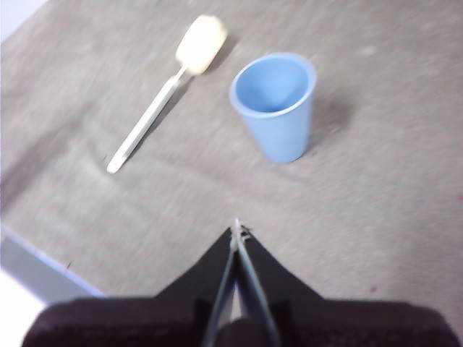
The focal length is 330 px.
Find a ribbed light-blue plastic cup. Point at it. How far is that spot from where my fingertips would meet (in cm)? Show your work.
Where the fingertips would meet: at (236, 235), depth ~ 13.4 cm
Ribbed light-blue plastic cup: at (272, 90), depth ~ 36.8 cm
Ahead = object depth - fingertip depth = 36.8 - 13.4 = 23.4 cm
Right of the fingertips ~ 4.0 cm
Down from the fingertips ~ -11.8 cm
Straight-line distance = sqrt(ahead**2 + right**2 + down**2) = sqrt(23.4**2 + 4.0**2 + (-11.8)**2) = 26.5 cm
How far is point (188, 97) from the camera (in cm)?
49.6
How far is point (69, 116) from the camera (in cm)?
54.0
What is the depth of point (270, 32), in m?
0.53
